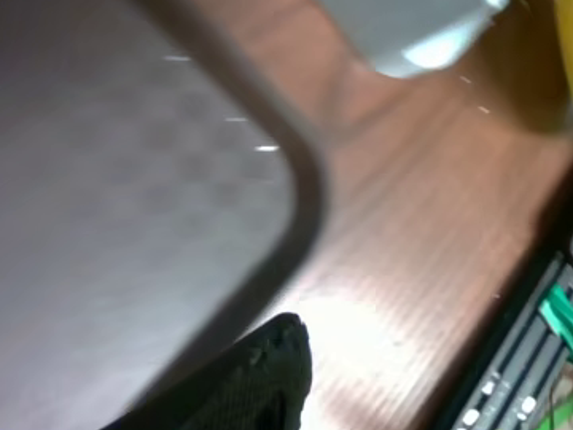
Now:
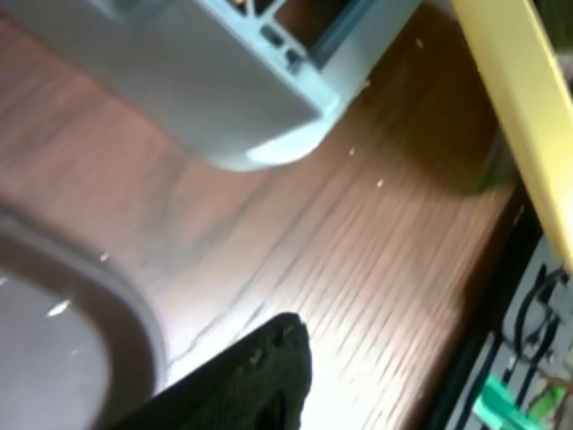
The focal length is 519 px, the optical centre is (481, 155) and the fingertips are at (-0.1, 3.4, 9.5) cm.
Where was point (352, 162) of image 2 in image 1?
[466, 90]
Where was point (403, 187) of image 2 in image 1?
[501, 118]
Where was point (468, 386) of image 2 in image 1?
[536, 293]
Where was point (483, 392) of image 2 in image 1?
[549, 297]
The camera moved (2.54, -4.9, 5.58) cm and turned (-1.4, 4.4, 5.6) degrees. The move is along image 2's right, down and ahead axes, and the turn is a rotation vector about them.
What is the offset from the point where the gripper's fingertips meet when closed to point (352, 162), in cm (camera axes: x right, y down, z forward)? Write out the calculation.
Match in image 1: (466, 90)
Lens distortion: small
Without the rotation = (466, 90) rotated by (1.4, -4.4, -5.6) degrees = (419, 80)
Parallax in y = 80 - 162 = -82 px
Pixels from centre = 80 - 155 = -75 px
Depth = (focal length × move down - pixels from centre × move ahead) / parallax = (519 × (-4.9) - (-75) × 5.58) / (-82) = (-2543.1 - (-418.5)) / (-82) = -2124.6 / (-82) = 25.9 cm
Right of the camera = (x - centre x) × depth / focal length = (352 - 481) × 25.9 / 519 = -6.4 cm
Down from the camera = (y - centre y) × depth / focal length = (162 - 155) × 25.9 / 519 = 0.3 cm
Offset = (right, down, depth) - fingertips = (-6.4, 0.3, 25.9) - (-0.1, 3.4, 9.5) = (-6.3, -3.1, 16.4) cm
Between the fingers? no
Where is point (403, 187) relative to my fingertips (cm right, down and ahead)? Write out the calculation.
Match in image 1: (501, 118)
Lens distortion: small
Without the rotation = (501, 118) rotated by (1.4, -4.4, -5.6) degrees = (457, 105)
Parallax in y = 105 - 187 = -82 px
Pixels from centre = 105 - 155 = -50 px
Depth = (focal length × move down - pixels from centre × move ahead) / parallax = (519 × (-4.9) - (-50) × 5.58) / (-82) = (-2543.1 - (-279)) / (-82) = -2264.1 / (-82) = 27.6 cm
Right of the camera = (x - centre x) × depth / focal length = (403 - 481) × 27.6 / 519 = -4.1 cm
Down from the camera = (y - centre y) × depth / focal length = (187 - 155) × 27.6 / 519 = 1.7 cm
Offset = (right, down, depth) - fingertips = (-4.1, 1.7, 27.6) - (-0.1, 3.4, 9.5) = (-4.0, -1.7, 18.1) cm
Between the fingers? no
